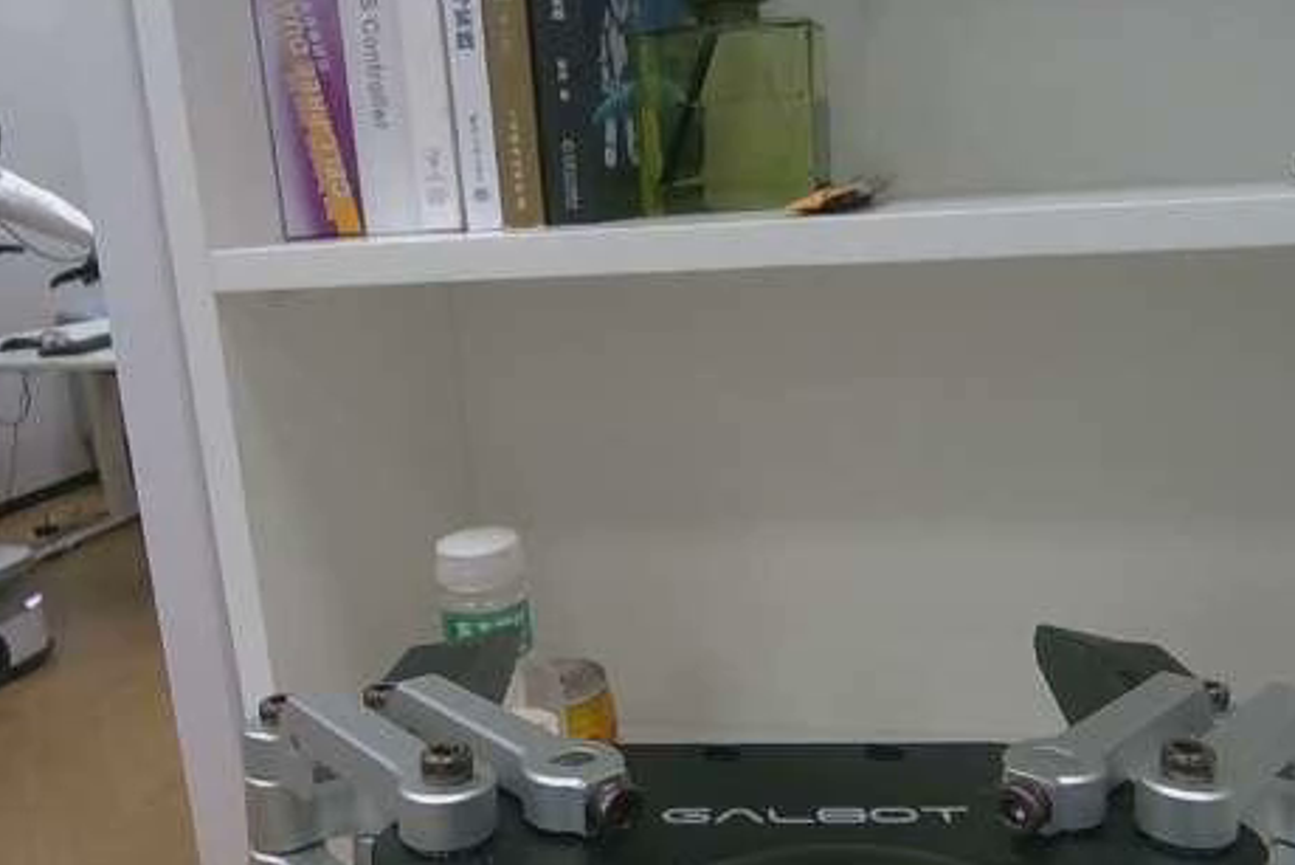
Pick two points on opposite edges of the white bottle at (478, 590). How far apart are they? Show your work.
Physical size ≈ 4.0 cm
Edge pixels: (440, 590), (527, 590)
Size in pixels = 527 - 440 = 87 px
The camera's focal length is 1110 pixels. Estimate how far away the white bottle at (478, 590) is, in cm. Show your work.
Depth = focal length * physical size / size in pixels = 1110 * 4.0 / 87 = 51.0 cm
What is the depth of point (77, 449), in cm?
421.0
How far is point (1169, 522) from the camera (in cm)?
66.0
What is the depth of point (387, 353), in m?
0.631
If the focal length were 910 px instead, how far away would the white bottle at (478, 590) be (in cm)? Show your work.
Depth = focal length * physical size / size in pixels = 910 * 4.0 / 87 = 41.8 cm
